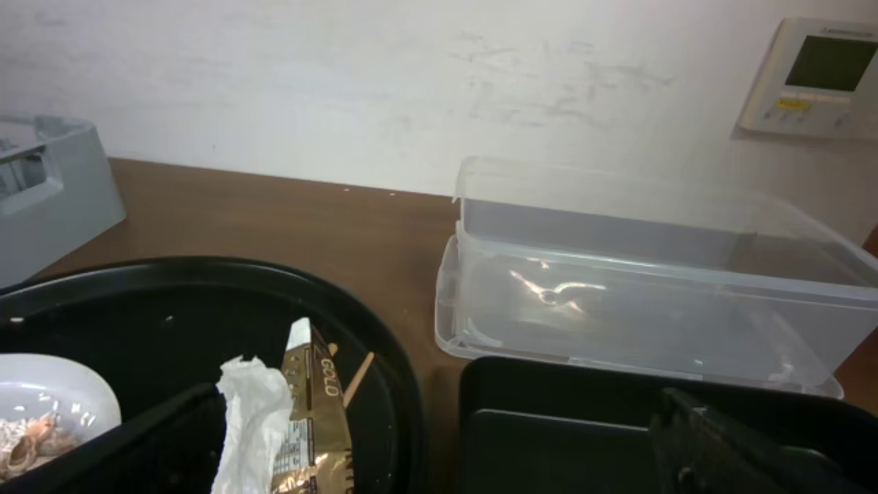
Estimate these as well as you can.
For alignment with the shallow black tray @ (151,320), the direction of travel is left.
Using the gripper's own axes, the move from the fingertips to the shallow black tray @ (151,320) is 0.227 m left, 0.129 m down and 0.222 m forward.
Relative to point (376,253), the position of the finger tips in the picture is lower.
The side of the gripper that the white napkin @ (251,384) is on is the left.
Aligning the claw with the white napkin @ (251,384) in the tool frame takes 0.092 m left and 0.084 m down.
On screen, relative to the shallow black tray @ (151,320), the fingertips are lower.
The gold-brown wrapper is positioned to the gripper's left.
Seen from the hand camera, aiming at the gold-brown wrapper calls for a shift down.
